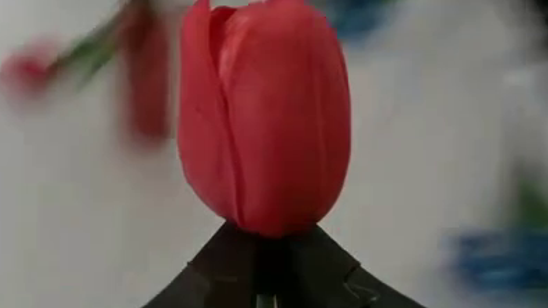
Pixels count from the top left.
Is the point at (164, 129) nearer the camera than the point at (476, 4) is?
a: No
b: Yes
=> b
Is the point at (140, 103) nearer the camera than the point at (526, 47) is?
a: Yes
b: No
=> a
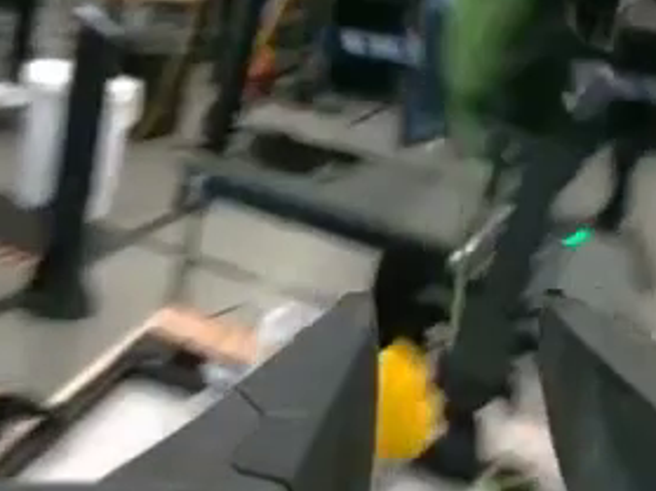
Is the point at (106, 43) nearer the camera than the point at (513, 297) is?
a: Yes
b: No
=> b
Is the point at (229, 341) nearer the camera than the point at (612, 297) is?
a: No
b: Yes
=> b
